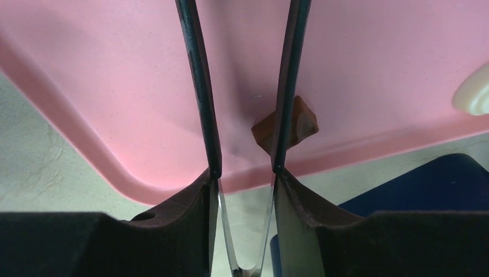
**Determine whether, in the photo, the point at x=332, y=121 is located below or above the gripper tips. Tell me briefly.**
In the photo, the point at x=332, y=121 is above the gripper tips.

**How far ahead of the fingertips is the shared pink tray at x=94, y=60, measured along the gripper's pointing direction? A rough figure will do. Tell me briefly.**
That'd be 0.03 metres.

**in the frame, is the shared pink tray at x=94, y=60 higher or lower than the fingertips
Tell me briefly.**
The shared pink tray at x=94, y=60 is higher in the frame.

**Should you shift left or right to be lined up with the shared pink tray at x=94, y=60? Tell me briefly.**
Left, I think.

